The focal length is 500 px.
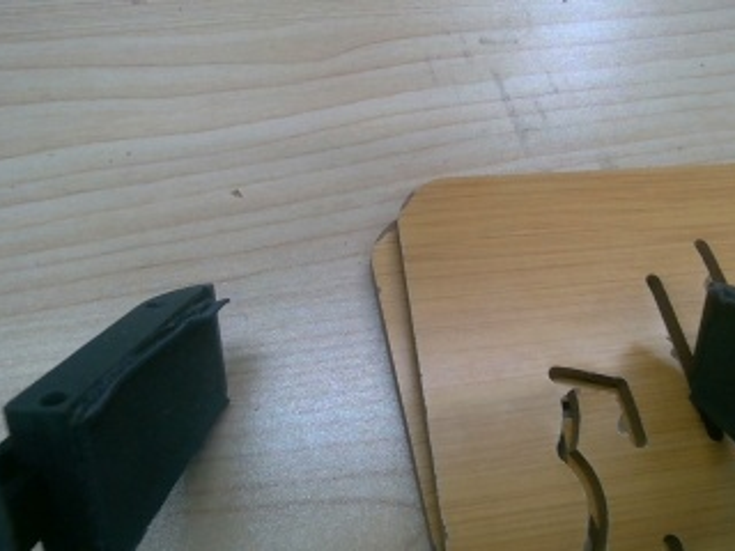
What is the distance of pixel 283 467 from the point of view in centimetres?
9.6

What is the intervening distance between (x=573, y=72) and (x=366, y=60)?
0.06 m

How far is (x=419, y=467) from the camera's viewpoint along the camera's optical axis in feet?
0.30

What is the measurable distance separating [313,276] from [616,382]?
6.7cm

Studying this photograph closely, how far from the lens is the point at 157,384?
2.66 inches

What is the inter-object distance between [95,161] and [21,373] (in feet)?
0.17

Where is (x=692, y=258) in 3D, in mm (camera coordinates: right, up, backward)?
(73, 4, -106)

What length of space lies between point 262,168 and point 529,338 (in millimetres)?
77

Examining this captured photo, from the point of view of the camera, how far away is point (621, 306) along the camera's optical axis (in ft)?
0.33

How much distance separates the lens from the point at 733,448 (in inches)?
3.43

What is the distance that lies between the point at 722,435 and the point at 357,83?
0.400 ft

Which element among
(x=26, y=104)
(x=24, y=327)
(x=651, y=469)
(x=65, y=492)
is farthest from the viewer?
(x=26, y=104)

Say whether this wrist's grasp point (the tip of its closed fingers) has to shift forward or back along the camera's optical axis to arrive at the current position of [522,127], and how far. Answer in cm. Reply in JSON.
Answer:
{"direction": "forward", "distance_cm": 2.3}

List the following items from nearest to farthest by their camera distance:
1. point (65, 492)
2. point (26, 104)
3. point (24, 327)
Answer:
point (65, 492), point (24, 327), point (26, 104)

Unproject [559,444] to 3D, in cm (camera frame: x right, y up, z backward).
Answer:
(3.5, -3.1, -8.9)

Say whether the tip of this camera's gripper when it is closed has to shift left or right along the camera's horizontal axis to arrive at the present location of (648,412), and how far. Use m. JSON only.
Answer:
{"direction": "right", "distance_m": 0.035}

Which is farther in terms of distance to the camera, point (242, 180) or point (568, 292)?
point (242, 180)

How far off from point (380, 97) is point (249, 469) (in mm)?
101

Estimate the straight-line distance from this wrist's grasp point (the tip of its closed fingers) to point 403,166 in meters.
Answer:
0.04

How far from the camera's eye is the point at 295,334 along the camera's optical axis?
0.11 m

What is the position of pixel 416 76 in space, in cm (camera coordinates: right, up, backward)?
(1.5, 5.8, -14.4)

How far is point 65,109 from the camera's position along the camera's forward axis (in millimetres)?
136

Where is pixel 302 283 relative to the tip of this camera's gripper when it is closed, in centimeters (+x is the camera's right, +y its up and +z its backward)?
(-3.3, 0.6, -0.1)

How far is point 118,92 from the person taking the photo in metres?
0.14

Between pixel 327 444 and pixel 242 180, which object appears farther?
pixel 242 180

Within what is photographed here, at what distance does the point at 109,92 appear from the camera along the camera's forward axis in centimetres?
13.9

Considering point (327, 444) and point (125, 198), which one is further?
point (125, 198)
